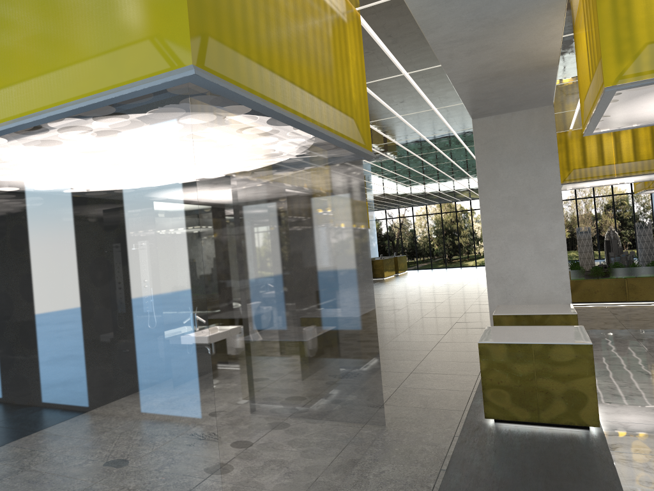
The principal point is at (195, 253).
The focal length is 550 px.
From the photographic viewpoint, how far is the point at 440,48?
792 centimetres

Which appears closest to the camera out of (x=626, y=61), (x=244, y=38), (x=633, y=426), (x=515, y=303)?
(x=244, y=38)

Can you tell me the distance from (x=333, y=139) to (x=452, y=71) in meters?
4.15

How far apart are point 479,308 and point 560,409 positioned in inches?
552

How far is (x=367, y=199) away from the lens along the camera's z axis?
3860 centimetres

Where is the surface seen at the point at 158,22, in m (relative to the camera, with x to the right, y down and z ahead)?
(-0.25, -1.66, 3.90)

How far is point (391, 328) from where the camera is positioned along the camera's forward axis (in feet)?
54.9

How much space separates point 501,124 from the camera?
12.5 m

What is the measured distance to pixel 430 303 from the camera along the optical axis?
887 inches

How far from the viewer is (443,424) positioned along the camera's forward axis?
302 inches

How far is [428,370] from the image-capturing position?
36.0 feet

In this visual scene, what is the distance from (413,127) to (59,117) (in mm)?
14011

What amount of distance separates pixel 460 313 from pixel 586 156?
6.57 m

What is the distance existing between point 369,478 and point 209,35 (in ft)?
16.3

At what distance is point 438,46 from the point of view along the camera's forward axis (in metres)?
7.81

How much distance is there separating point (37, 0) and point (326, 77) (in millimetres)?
3355

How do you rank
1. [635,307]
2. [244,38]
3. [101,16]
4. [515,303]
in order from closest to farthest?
[101,16]
[244,38]
[515,303]
[635,307]

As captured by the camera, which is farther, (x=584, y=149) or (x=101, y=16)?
(x=584, y=149)

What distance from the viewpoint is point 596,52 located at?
6617mm

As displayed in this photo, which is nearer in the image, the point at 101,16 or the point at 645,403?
the point at 101,16

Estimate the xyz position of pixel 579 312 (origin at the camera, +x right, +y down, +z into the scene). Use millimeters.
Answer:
(12021, 1825, 17027)

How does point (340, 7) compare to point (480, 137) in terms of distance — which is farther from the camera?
point (480, 137)

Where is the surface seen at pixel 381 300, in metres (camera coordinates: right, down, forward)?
(8.80, 2.18, 25.68)
